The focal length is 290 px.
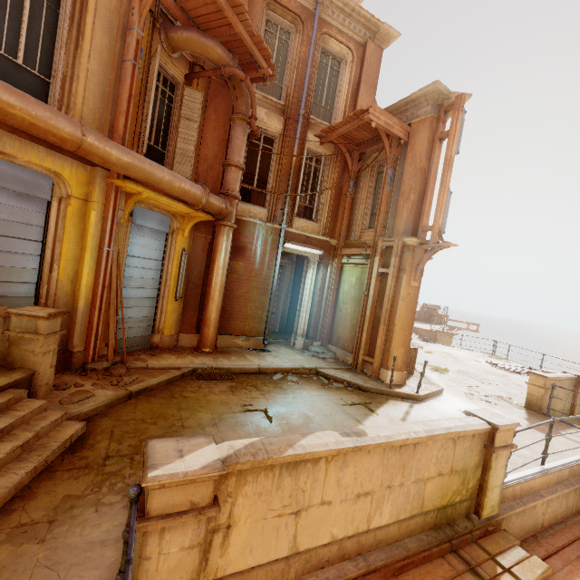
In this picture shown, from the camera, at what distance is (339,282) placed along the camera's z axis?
11.6 meters

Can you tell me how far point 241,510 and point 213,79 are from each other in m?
10.7

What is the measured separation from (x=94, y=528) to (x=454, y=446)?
4.49 metres

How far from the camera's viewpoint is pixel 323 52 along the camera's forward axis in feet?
36.5

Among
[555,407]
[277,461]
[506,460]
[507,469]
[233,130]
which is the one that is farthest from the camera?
[555,407]

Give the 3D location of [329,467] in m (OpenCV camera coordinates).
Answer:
(0.43, 1.92, 3.15)

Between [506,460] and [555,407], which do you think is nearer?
[506,460]

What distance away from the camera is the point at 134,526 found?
2.18 meters

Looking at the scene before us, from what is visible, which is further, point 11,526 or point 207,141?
point 207,141

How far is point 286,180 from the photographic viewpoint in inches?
414

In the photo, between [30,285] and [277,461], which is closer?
[277,461]

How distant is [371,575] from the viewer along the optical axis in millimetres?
3453

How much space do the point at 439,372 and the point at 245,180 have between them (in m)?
14.7

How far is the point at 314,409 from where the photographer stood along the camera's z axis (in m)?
6.69

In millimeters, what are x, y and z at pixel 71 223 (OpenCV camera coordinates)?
(-4510, -1373, 5977)

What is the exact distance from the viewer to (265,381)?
314 inches

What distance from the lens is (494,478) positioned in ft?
14.7

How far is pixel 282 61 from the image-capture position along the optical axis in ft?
34.3

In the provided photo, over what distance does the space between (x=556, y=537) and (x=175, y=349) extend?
31.1 ft

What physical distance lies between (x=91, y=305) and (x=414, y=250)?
8.72m

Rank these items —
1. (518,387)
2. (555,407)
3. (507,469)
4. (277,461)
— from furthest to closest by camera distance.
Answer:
1. (518,387)
2. (555,407)
3. (507,469)
4. (277,461)

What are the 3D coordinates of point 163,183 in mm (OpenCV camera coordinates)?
(-2873, -2420, 6590)

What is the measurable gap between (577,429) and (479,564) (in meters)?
6.94
